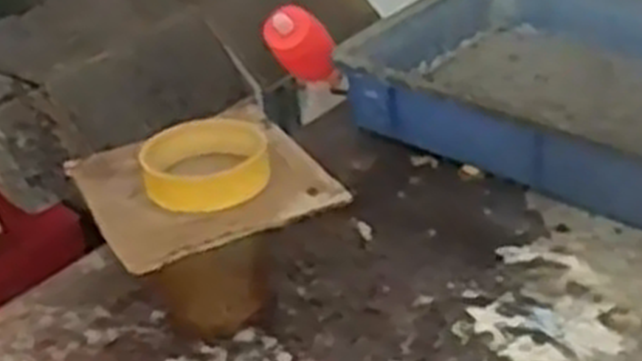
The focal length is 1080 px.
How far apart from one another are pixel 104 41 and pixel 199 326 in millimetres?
497

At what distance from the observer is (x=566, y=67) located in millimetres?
1112

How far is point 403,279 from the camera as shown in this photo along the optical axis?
2.711 ft

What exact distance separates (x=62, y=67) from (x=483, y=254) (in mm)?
565

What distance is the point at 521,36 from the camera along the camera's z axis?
115.7 centimetres

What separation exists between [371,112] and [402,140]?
1.63 inches

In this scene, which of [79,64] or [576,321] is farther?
[79,64]

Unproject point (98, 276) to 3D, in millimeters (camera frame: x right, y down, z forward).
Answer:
(-173, 75, 847)

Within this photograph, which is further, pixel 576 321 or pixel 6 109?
pixel 6 109

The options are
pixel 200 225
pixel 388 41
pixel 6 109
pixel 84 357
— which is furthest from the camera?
pixel 6 109

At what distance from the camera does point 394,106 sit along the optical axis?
94.7 centimetres

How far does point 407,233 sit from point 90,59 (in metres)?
0.48

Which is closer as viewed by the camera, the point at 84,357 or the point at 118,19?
the point at 84,357

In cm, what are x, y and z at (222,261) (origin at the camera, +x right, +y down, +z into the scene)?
(-7.0, 5.7, 77.1)

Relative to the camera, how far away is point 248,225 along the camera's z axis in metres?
0.69

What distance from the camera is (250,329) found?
78.9 cm

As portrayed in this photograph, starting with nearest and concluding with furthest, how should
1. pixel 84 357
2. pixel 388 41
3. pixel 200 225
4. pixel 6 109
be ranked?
pixel 200 225 < pixel 84 357 < pixel 388 41 < pixel 6 109

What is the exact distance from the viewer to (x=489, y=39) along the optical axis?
1.14 metres

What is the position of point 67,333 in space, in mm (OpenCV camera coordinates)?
(-187, 113, 805)

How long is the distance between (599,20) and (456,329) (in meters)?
0.47

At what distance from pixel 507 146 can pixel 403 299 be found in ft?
0.56

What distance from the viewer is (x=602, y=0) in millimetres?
1105

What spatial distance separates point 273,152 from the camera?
2.494 feet
